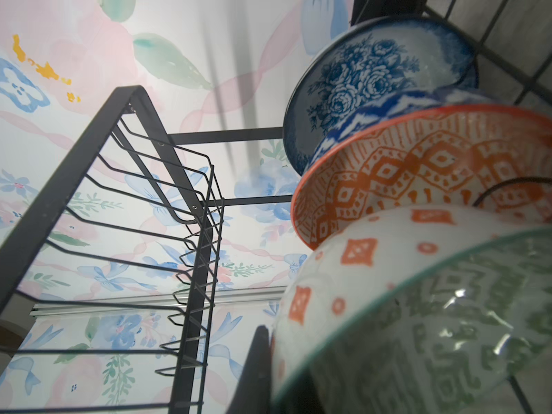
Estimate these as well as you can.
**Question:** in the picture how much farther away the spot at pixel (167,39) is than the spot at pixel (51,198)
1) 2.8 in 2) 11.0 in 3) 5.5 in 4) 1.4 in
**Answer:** 3)

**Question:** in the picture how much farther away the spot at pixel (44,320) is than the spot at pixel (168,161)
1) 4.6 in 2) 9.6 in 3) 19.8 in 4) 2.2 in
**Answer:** 3)

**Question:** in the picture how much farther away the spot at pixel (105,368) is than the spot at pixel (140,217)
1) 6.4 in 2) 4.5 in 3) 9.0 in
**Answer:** 1)

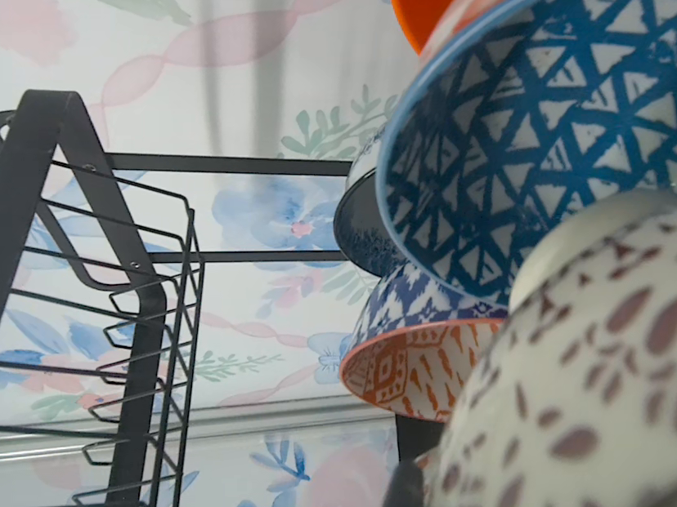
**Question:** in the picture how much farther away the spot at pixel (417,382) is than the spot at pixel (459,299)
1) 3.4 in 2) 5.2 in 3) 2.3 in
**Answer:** 1)

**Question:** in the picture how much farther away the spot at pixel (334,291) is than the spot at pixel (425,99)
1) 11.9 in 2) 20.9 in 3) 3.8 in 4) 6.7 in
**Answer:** 2)

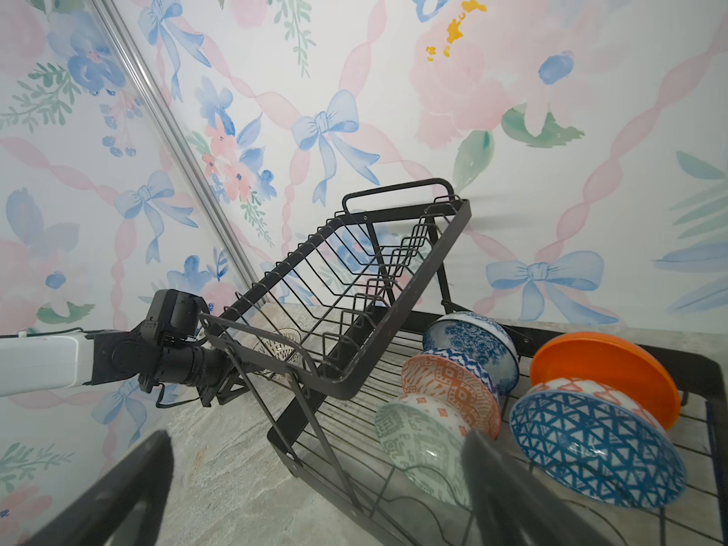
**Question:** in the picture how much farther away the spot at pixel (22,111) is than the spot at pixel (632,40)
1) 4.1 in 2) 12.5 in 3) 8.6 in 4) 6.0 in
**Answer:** 1)

